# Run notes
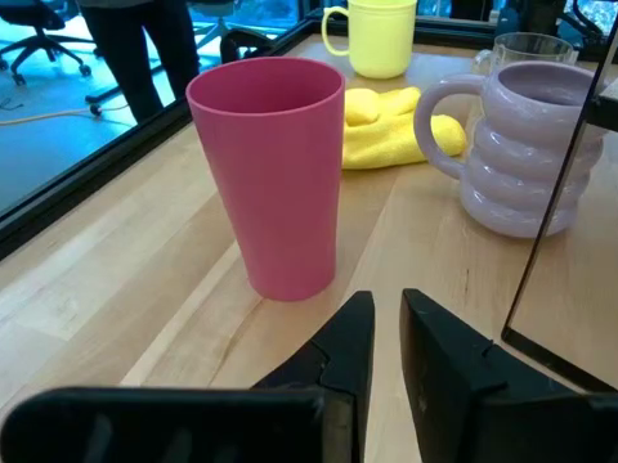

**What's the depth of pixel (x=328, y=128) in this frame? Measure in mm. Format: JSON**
{"result_mm": 203}

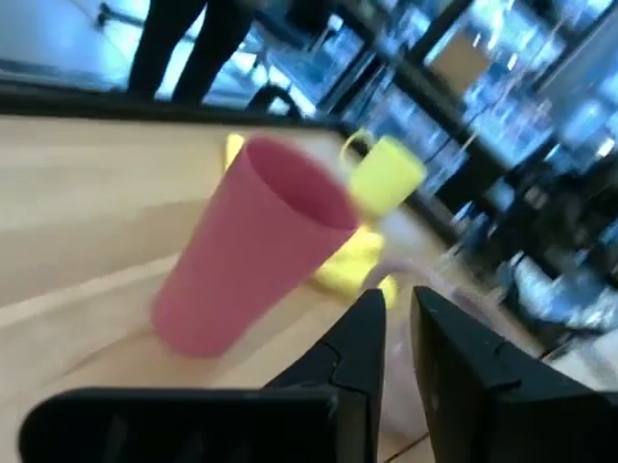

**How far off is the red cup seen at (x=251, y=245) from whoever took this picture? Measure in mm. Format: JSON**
{"result_mm": 215}

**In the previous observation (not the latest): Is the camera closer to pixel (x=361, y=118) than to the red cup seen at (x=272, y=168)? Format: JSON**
{"result": false}

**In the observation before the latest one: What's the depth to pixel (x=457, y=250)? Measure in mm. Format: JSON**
{"result_mm": 293}

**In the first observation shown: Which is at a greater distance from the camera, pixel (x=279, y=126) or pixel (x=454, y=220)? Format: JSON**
{"result": "pixel (x=454, y=220)"}

